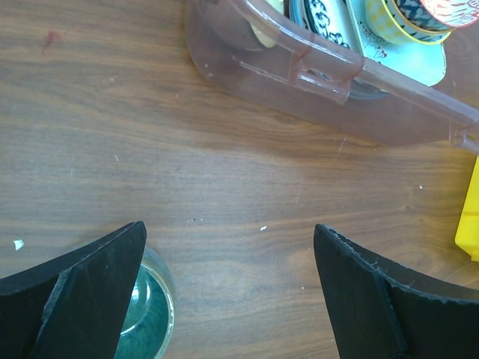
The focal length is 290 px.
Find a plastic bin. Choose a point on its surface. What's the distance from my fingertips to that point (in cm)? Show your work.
Where the fingertips would meet: pixel (228, 230), depth ≈ 14.8 cm
Plastic bin: pixel (308, 78), depth ≈ 20.3 cm
Forward = object depth - fingertip depth = 20.3 - 14.8 = 5.5 cm
Right of the fingertips ≈ 5.3 cm
Down from the fingertips ≈ -9.7 cm
Distance = sqrt(forward^2 + right^2 + down^2) = sqrt(5.5^2 + 5.3^2 + (-9.7)^2) = 12.3 cm
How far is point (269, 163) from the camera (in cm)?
34.7
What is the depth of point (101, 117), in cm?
28.1
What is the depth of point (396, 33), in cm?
31.5
